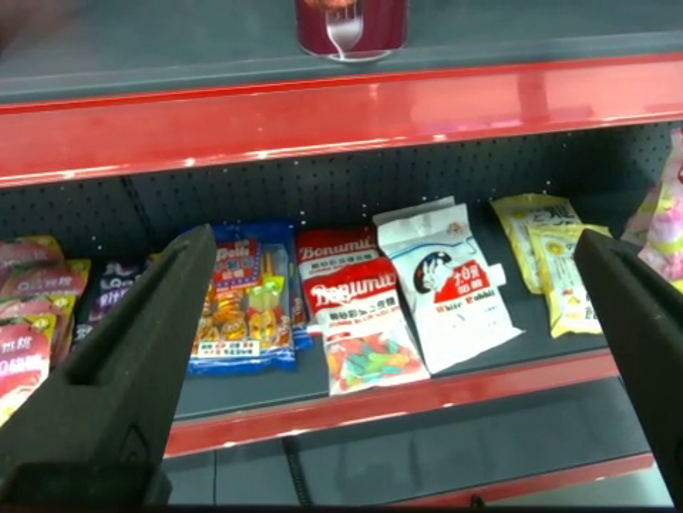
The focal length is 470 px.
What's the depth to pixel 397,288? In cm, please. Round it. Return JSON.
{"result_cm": 64}
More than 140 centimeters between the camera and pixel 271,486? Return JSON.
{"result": false}
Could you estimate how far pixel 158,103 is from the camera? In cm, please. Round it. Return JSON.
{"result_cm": 25}
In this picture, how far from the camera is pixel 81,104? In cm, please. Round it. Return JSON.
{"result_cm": 24}
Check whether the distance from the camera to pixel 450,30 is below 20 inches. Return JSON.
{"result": true}
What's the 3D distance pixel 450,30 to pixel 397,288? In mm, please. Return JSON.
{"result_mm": 397}
